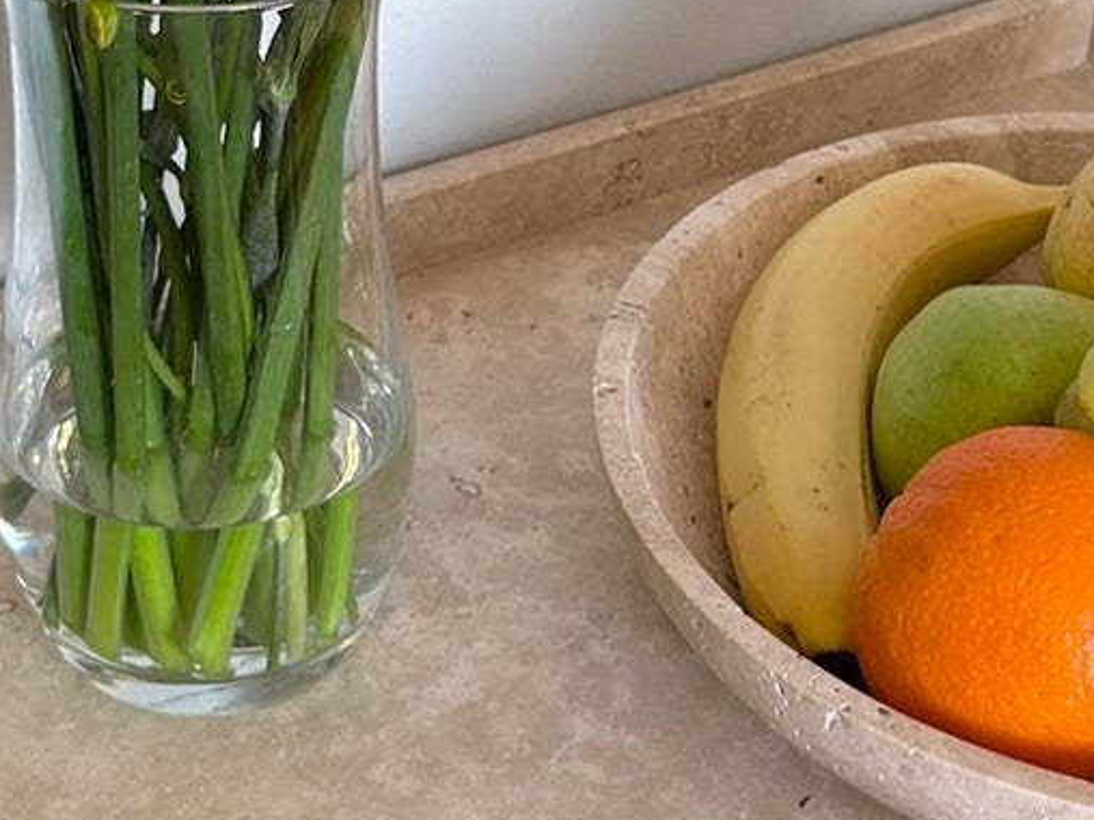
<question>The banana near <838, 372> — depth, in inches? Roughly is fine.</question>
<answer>40 in.</answer>
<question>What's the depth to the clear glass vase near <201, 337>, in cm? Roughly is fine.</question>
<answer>94 cm.</answer>
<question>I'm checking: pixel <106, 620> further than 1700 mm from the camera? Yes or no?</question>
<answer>No.</answer>
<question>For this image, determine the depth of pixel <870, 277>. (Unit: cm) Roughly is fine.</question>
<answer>105 cm.</answer>
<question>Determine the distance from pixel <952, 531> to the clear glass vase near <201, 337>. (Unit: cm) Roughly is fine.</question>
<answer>16 cm.</answer>
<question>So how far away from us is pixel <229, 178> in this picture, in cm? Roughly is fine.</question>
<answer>92 cm.</answer>
